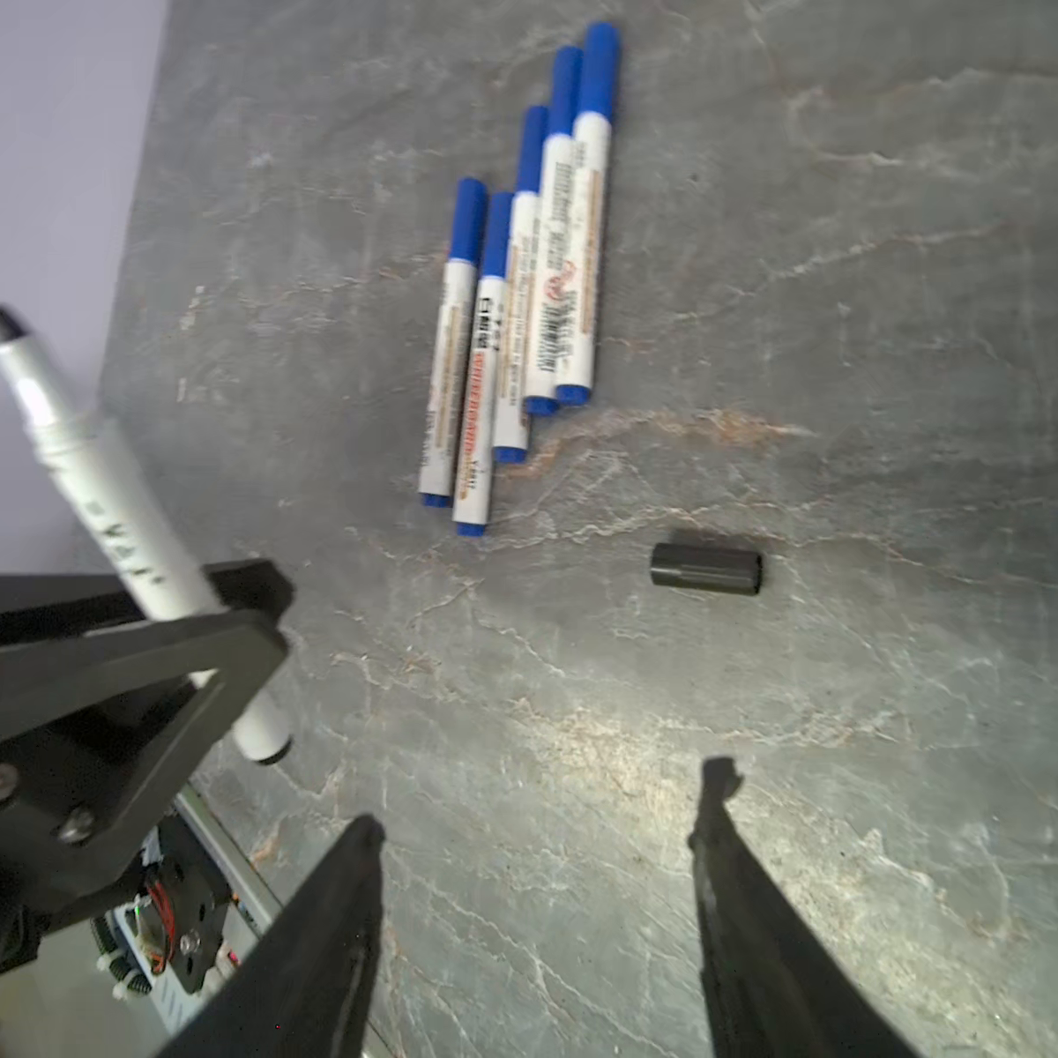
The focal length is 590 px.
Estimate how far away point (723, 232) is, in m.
0.205
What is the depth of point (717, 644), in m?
0.198
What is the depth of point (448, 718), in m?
0.265
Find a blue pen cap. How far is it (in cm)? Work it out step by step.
Pixel: (536, 115)
Edge pixels: (527, 191), (537, 106)
Size in pixels = √((537 − 527)² + (191 − 106)²) = 86 px
Actual size ≈ 3.3 cm
Distance = focal length × actual size ÷ size in pixels = 590 × 3.3 ÷ 86 = 22.6 cm
